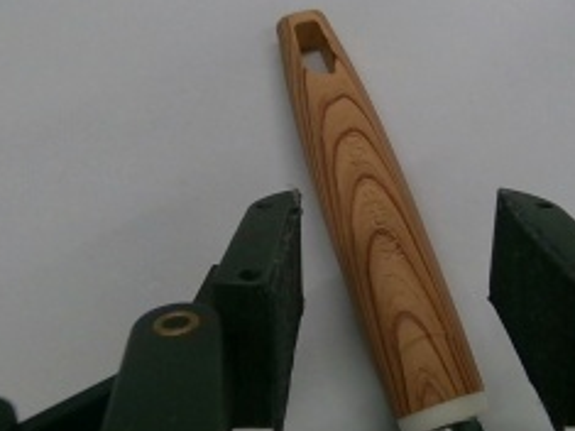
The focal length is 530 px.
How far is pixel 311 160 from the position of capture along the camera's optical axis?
0.138 m

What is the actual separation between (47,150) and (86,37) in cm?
4.1

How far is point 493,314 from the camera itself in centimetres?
12.9

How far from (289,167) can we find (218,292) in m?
0.080

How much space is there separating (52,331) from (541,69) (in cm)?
15.7

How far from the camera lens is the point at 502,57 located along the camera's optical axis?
0.160 m

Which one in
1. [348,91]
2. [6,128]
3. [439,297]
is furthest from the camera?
[6,128]

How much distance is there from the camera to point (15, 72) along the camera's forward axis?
167 millimetres

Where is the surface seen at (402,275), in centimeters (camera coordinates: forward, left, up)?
(11.5, -2.5, -1.3)

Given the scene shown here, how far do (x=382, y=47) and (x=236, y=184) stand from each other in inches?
2.54

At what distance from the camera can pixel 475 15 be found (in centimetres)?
16.7

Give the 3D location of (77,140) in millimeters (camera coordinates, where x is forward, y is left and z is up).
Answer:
(156, 59, 21)

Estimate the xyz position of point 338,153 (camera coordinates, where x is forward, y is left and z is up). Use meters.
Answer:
(0.130, -0.013, 0.015)

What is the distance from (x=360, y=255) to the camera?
119 mm

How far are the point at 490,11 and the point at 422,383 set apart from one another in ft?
0.411

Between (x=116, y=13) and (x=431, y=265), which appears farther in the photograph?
(x=116, y=13)

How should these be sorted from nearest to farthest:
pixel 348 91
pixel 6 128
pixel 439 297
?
1. pixel 439 297
2. pixel 348 91
3. pixel 6 128

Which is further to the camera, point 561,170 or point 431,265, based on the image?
point 561,170

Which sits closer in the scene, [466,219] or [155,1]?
[466,219]

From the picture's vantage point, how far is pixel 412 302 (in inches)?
4.41

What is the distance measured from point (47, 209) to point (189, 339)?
0.097 meters

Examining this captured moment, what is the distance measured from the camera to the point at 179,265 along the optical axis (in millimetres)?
140

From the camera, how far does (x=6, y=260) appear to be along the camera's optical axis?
14.3cm
